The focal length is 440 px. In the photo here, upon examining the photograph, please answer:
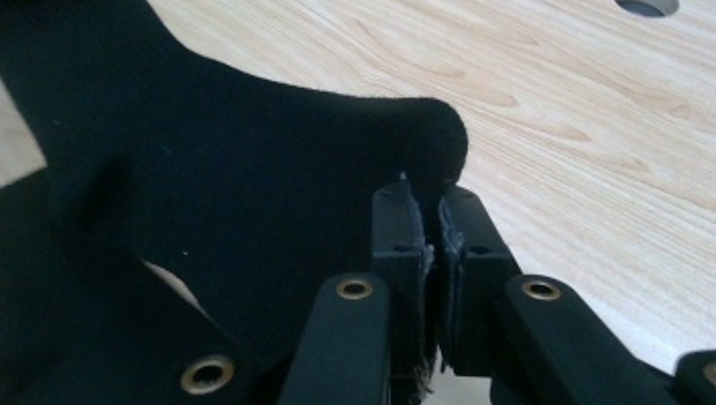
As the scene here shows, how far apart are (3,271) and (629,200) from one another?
13.16 inches

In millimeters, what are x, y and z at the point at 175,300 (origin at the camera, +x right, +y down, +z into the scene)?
(-87, 47, 215)

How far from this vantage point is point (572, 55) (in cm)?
30.8

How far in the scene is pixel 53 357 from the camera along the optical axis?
0.206m

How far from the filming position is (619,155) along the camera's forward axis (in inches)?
10.17

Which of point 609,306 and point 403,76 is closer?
point 609,306

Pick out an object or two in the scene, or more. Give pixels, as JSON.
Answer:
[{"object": "held sock", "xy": [230, 180]}]

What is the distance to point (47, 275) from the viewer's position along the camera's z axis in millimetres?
225

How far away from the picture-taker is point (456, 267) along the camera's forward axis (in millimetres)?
78

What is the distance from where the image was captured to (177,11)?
1.183 ft

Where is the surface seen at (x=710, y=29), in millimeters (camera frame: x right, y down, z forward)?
(263, -129, 315)

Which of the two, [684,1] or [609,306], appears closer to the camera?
[609,306]

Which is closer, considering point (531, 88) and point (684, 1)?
point (531, 88)

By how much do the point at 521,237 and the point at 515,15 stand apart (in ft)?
0.642

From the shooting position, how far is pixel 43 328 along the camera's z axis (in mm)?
212

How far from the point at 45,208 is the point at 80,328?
76mm

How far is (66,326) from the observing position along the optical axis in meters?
0.212

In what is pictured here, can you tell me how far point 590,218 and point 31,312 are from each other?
0.943 ft
